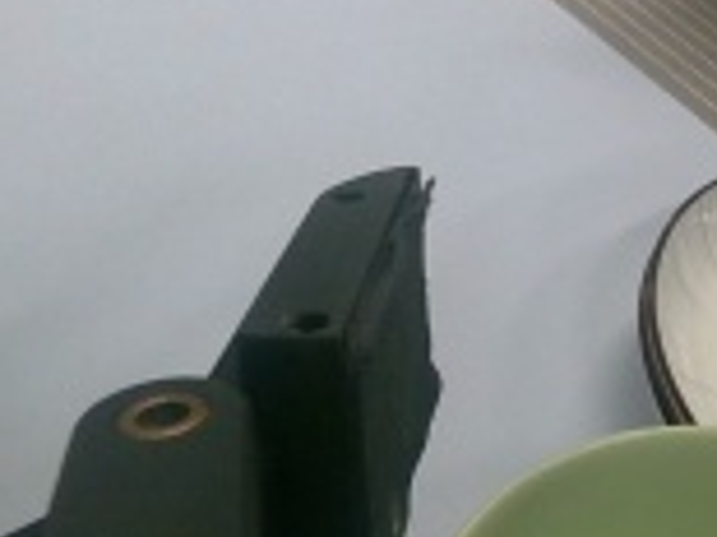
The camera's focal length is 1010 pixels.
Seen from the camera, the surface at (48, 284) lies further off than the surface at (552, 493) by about 13.5 cm.
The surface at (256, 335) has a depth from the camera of 8.0 cm.
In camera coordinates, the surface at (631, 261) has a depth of 33.0 cm.
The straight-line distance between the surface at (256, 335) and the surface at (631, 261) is 26.9 cm.
